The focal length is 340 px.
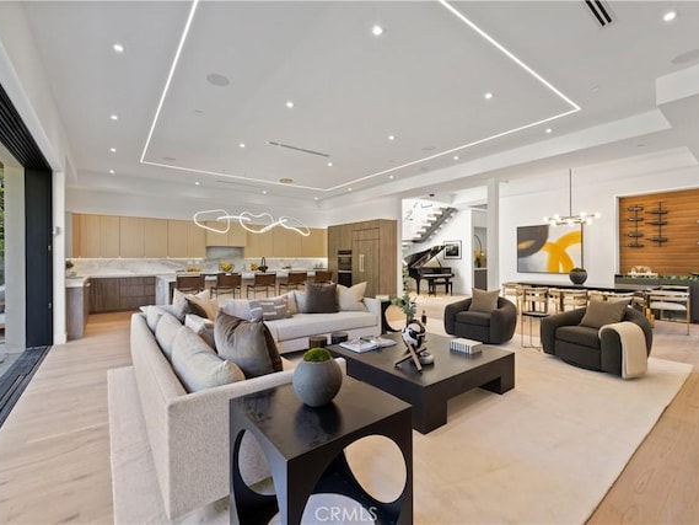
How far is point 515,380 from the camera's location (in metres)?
3.31

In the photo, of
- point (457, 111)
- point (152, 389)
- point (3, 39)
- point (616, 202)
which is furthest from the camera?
point (616, 202)

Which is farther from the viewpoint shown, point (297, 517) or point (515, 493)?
point (515, 493)

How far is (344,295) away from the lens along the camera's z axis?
510 cm

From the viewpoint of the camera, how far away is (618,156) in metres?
5.39

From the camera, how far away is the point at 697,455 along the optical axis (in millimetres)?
2060

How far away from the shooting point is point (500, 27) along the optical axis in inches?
110

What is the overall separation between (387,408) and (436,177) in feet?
21.7

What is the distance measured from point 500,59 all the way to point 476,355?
2885 millimetres

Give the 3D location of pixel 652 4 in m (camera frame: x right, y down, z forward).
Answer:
(2.35, -1.99, 2.49)

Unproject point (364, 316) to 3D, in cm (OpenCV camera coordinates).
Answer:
(22, 77, 480)

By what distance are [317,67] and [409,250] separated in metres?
10.3

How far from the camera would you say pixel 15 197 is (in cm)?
477

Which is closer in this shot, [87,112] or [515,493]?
[515,493]

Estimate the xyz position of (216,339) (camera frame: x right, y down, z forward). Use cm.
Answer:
(-84, 49, 216)

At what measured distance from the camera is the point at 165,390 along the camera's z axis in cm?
167

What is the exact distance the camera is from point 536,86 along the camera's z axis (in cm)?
372

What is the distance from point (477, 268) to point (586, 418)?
30.8ft

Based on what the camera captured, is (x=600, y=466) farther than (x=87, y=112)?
No

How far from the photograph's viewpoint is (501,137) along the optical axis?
17.3 feet

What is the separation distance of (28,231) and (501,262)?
9690mm

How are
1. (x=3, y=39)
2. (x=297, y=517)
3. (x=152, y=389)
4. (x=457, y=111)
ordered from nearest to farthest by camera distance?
(x=297, y=517) → (x=152, y=389) → (x=3, y=39) → (x=457, y=111)

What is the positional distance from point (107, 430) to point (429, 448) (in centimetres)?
231
